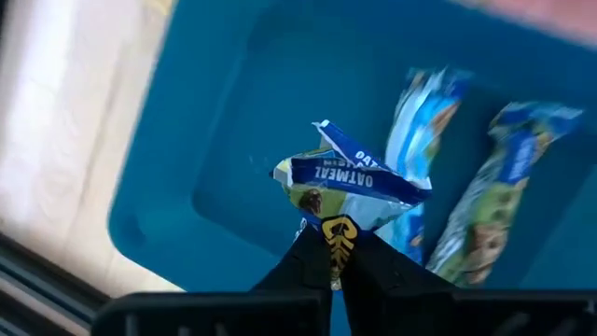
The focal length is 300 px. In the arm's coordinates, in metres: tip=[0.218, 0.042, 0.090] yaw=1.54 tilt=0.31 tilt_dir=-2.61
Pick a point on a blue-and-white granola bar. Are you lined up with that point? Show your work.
Blue-and-white granola bar: pixel (350, 177)
Where the gripper would land: (340, 184)
Offset right in the image ≈ 0.007 m
Offset up in the image ≈ 0.019 m
Image right, in the arm's axes = (cos(yaw), sin(yaw)) = (cos(1.54), sin(1.54)) = (0.031, 1.000)
Image up, in the arm's axes = (-sin(yaw), cos(yaw)) = (-1.000, 0.031)
Move = offset right × image right + offset up × image up = 0.007 × (0.031, 1.000) + 0.019 × (-1.000, 0.031) = (-0.019, 0.008) m
Goal = tip + move = (0.218, 0.042) + (-0.019, 0.008) = (0.199, 0.050) m
Length of the move = √((-0.019)² + 0.008²) = 0.021 m
Lined up (within 0.02 m)? 0.021 ≥ 0.02, so no
